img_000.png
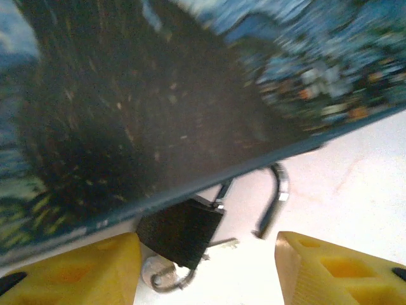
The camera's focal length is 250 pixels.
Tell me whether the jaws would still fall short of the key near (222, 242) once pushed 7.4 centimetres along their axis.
No.
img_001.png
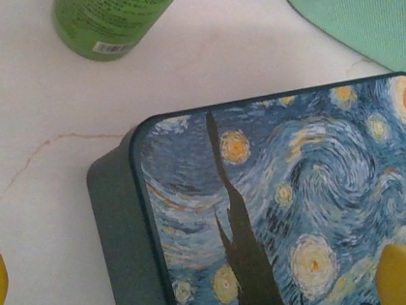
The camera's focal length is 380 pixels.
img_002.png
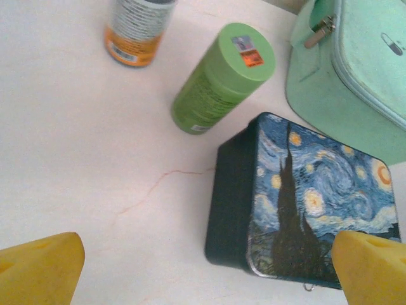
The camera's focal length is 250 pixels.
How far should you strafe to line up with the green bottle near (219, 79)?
0.9 centimetres to the right.
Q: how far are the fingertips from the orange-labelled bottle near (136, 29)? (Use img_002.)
18.6 centimetres.
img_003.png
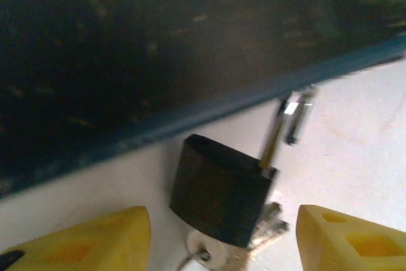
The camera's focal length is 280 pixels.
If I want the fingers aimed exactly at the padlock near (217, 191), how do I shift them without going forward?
0.2 centimetres to the left, 1.4 centimetres up.
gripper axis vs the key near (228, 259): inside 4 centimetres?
Yes.
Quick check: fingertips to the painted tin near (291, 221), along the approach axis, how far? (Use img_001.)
4.5 centimetres.
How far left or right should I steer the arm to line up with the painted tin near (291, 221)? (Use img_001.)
3.9 centimetres to the right.
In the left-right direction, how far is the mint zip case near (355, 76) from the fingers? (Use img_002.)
15.9 centimetres to the right.
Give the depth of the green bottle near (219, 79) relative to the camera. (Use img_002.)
18.0 centimetres.
